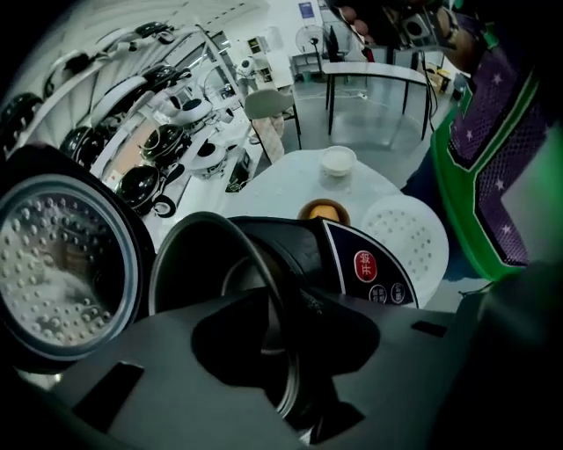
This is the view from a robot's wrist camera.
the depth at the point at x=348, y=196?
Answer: 34.3 centimeters
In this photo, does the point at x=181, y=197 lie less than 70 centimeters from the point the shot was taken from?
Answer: no
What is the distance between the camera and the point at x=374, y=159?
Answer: 117.1 centimeters
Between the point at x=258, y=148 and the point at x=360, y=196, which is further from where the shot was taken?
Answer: the point at x=258, y=148
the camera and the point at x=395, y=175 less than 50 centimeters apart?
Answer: no
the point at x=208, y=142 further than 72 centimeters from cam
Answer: yes
